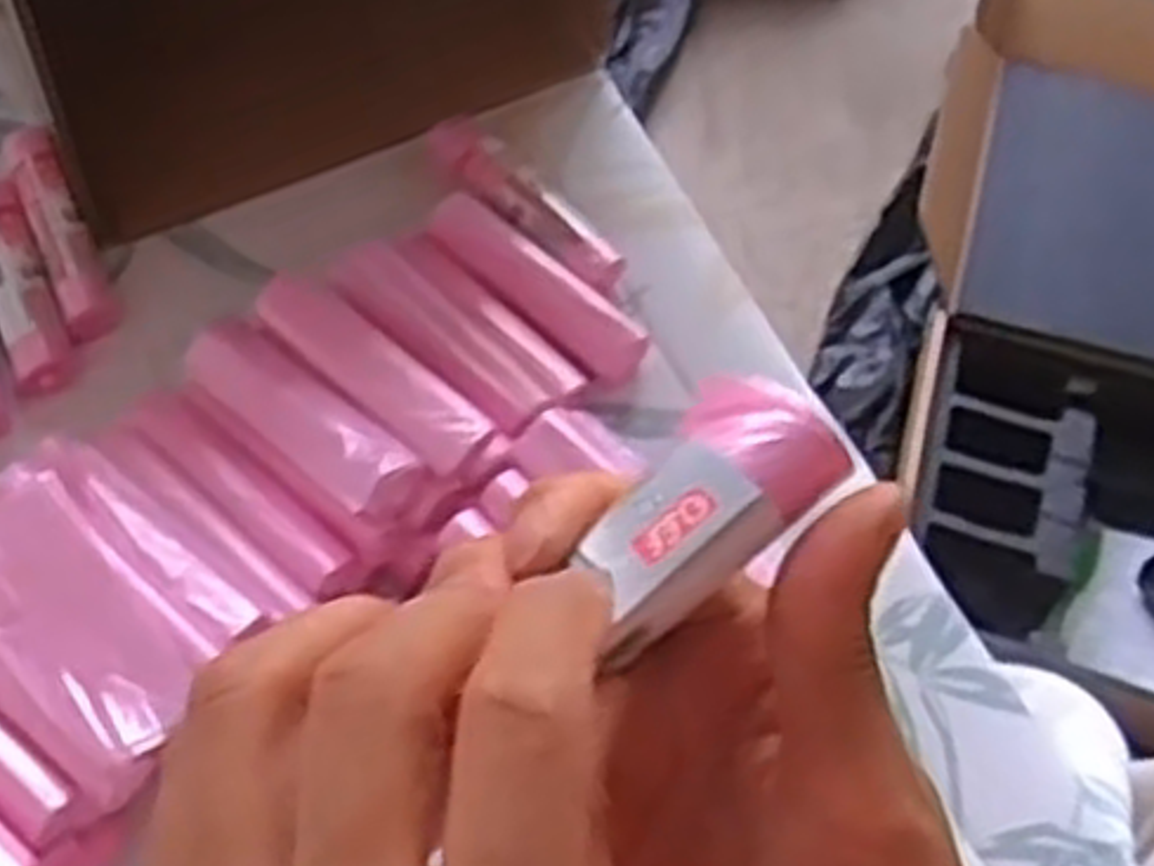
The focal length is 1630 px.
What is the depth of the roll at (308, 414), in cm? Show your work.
Endpoints: (195, 340), (405, 514)
Actual span ≈ 11.9 cm
Apparent span = sqrt((405 - 195)^2 + (514 - 340)^2) = 273 px
Distance from the camera = focal length * actual span / apparent span = 1630 * 11.9 / 273 = 71.1 cm
